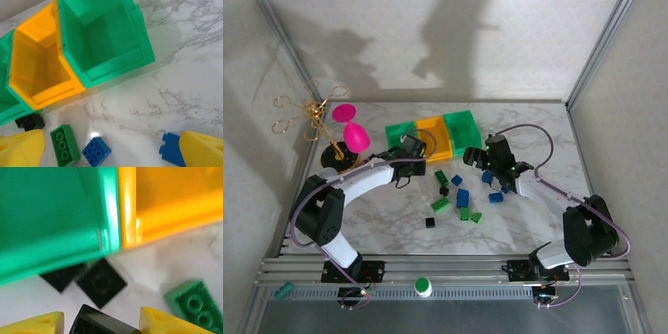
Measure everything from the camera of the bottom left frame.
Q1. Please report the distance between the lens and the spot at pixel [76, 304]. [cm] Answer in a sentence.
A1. From where the picture was taken, the spot at pixel [76, 304] is about 16.6 cm away.

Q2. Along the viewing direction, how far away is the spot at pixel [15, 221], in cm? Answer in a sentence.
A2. From the viewpoint of this photo, the spot at pixel [15, 221] is 16.5 cm away.

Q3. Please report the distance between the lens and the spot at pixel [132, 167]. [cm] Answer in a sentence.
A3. Looking through the camera, the spot at pixel [132, 167] is about 11.0 cm away.

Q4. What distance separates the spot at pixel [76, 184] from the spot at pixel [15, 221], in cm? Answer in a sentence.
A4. Going straight from the spot at pixel [76, 184] to the spot at pixel [15, 221] covers 6.7 cm.

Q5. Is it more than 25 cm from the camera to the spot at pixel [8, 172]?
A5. No

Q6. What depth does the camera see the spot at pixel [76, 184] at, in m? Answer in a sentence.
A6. In this image, the depth of the spot at pixel [76, 184] is roughly 0.178 m.

